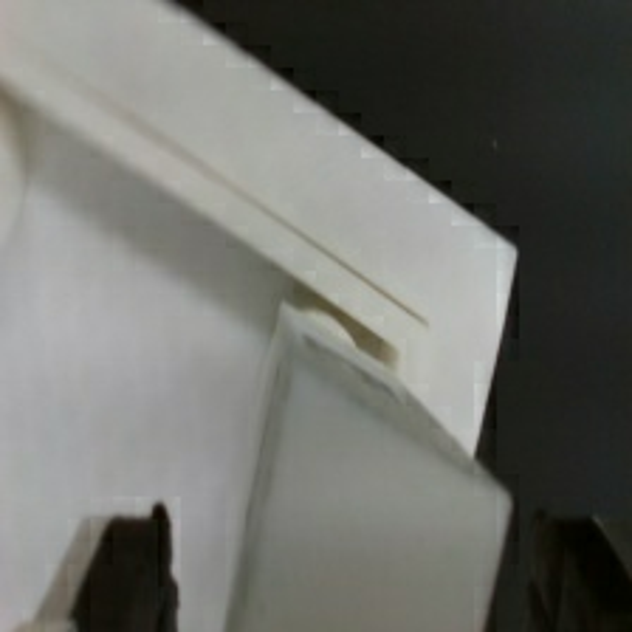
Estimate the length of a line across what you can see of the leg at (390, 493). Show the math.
Actual span ≈ 3.4 cm
Opposite edges: (257, 470), (510, 515)
Span in pixels = √((510 − 257)² + (515 − 470)²) = 257 px
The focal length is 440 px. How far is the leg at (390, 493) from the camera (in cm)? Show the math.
Depth = focal length × actual span / span in pixels = 440 × 3.4 / 257 = 5.8 cm
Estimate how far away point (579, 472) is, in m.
0.16
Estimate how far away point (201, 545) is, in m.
0.15
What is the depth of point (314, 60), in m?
0.15
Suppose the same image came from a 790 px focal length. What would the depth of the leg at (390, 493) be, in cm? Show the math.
Depth = focal length × actual span / span in pixels = 790 × 3.4 / 257 = 10.5 cm
